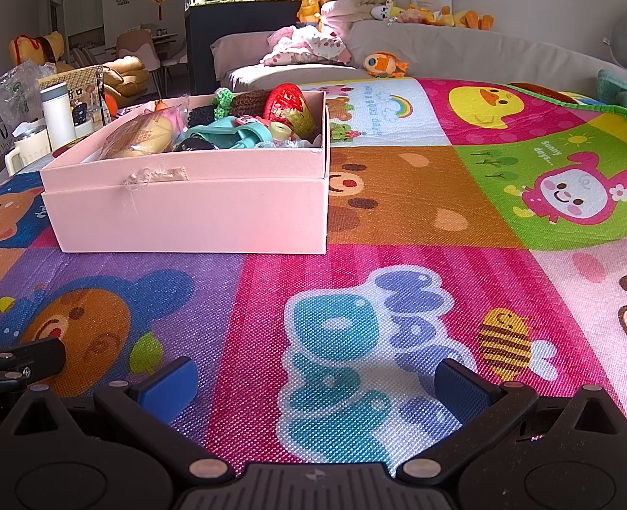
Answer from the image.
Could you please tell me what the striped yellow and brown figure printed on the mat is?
It is a cartoon bee.
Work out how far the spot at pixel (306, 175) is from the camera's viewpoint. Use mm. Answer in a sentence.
The camera is 194 mm from the spot at pixel (306, 175).
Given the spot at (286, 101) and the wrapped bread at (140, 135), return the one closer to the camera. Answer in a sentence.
I'd say the wrapped bread.
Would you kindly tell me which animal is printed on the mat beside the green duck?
The duck is yellow, not green.
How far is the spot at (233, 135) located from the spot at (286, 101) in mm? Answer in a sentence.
The distance is about 92 mm.
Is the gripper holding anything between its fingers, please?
No, there is nothing held between the gripper's fingers.
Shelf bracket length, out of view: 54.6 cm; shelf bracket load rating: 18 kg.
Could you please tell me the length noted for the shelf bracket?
54.6 cm
